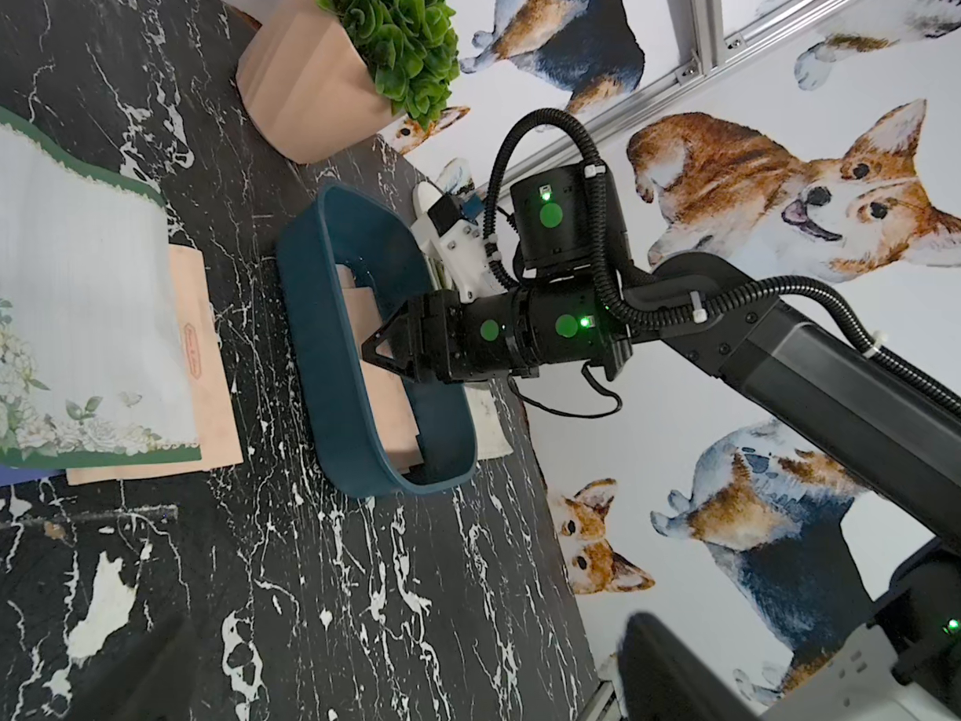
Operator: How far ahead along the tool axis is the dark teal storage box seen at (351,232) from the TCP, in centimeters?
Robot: Something like 42.0cm.
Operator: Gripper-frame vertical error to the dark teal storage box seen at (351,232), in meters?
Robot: Go 0.046m down.
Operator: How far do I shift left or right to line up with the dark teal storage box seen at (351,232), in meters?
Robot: Just about 0.055m left.
